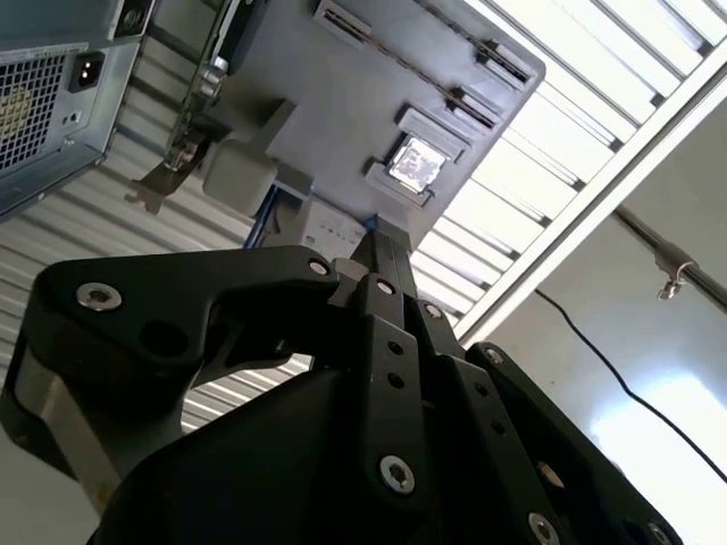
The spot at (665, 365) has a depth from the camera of 1584 mm.
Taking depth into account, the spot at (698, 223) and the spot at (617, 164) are 1187 mm apart.
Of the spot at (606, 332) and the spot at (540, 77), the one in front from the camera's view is the spot at (540, 77).
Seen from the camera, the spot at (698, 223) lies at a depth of 1272 mm.
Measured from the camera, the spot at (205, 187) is 220 mm away.
